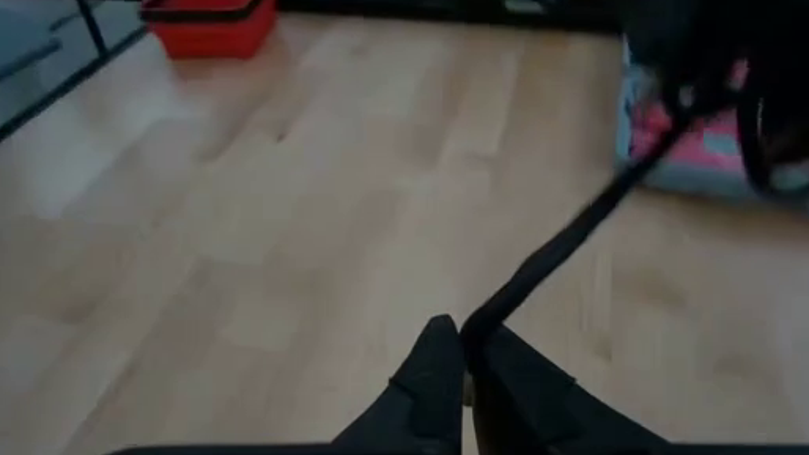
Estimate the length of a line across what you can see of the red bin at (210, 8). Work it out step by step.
Actual size ~ 12.7 cm
Opposite edges: (140, 12), (274, 12)
Size in the image = 274 - 140 = 134 px
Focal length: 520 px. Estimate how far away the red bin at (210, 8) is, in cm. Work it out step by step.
Depth = focal length * actual size / size in the image = 520 * 12.7 / 134 = 49.3 cm
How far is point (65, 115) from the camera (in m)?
0.46
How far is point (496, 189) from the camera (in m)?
0.37
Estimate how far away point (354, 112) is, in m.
0.44
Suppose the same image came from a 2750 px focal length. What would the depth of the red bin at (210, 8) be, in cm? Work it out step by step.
Depth = focal length * actual size / size in the image = 2750 * 12.7 / 134 = 260.6 cm
